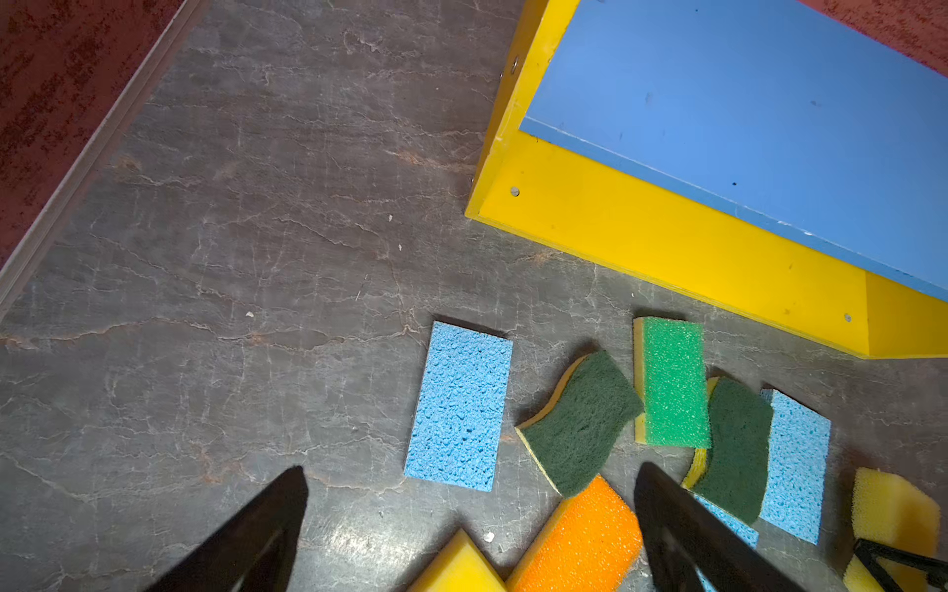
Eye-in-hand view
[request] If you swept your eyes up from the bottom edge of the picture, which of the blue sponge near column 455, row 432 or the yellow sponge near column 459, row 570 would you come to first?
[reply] The yellow sponge.
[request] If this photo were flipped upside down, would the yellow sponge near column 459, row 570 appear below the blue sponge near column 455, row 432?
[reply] No.
